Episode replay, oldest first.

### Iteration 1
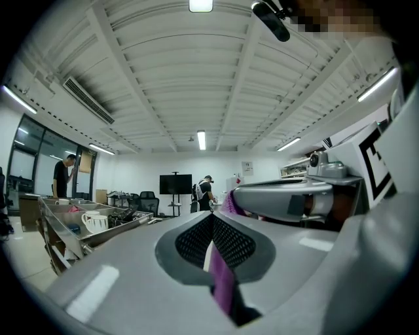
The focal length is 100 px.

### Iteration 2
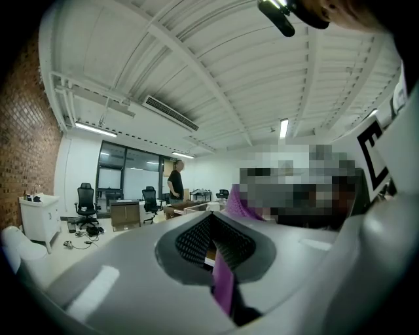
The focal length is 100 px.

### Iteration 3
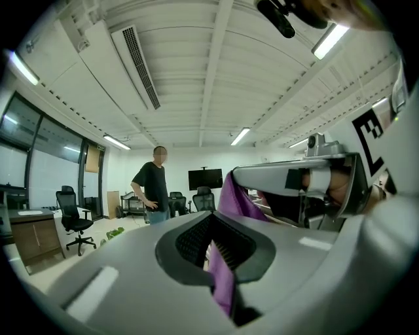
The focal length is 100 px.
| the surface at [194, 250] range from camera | 71 mm |
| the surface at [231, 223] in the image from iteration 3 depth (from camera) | 79 mm |
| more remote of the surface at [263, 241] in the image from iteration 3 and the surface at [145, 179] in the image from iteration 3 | the surface at [145, 179] in the image from iteration 3 |
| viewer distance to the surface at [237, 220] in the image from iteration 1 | 80 mm |
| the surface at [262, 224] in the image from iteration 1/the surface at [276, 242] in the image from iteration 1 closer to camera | the surface at [276, 242] in the image from iteration 1 |
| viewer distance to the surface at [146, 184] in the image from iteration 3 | 1129 mm |
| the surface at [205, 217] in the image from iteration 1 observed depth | 90 mm |
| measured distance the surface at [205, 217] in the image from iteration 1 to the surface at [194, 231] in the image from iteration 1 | 19 mm |
